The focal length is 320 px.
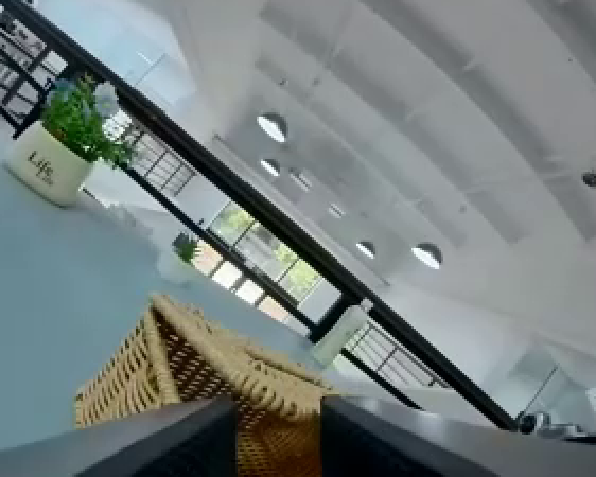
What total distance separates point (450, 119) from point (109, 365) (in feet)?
14.981

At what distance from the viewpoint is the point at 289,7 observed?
3908 millimetres

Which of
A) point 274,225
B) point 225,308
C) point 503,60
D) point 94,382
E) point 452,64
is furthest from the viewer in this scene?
point 452,64

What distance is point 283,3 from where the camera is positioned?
3.890 m

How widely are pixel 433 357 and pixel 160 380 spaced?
1.243 m

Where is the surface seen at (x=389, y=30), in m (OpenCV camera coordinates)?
(1.082, -2.416, 3.300)

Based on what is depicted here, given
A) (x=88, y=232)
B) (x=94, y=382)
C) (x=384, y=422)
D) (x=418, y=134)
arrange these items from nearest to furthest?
1. (x=384, y=422)
2. (x=94, y=382)
3. (x=88, y=232)
4. (x=418, y=134)

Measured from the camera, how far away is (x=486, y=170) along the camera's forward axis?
412.9cm

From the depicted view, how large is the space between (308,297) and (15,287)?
7.401 m

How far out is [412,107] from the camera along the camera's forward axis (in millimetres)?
4182

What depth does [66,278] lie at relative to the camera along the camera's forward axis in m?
0.278

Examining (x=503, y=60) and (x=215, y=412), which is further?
(x=503, y=60)

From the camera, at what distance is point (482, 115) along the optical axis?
3406mm

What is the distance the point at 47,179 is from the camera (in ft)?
1.192

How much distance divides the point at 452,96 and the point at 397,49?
870mm

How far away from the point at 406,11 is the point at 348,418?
4.026m

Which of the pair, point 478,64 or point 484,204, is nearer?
point 478,64

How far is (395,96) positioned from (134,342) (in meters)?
4.780

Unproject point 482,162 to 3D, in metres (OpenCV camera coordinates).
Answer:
(2.544, -1.049, 4.050)

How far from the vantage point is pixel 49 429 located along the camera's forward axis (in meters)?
0.139

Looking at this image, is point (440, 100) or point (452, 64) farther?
point (440, 100)

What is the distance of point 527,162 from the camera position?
345.0 centimetres

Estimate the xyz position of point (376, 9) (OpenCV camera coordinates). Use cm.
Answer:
(92.1, -261.3, 317.3)
